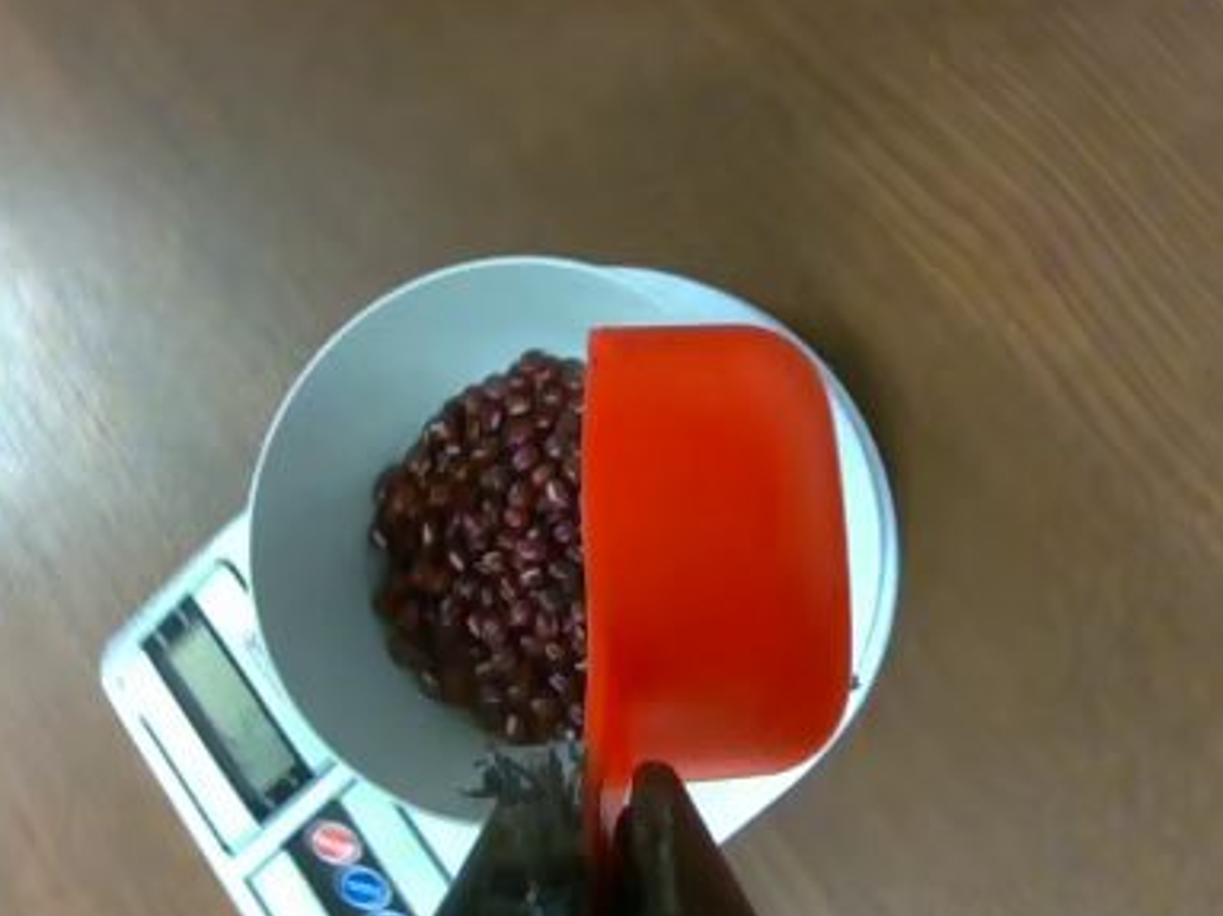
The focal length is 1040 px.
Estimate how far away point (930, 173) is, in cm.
29.5
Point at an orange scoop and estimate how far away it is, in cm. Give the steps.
Location: (710, 477)
Endpoints: (589, 583), (848, 579)
Size in the image = sqrt((848 - 589)^2 + (583 - 579)^2) = 259 px
Physical size: about 2.8 cm
Distance from the camera = focal length * physical size / size in the image = 1040 * 2.8 / 259 = 11.2 cm
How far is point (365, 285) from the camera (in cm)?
33.0
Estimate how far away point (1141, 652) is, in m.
0.27
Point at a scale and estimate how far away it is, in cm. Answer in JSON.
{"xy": [336, 863], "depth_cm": 28.7}
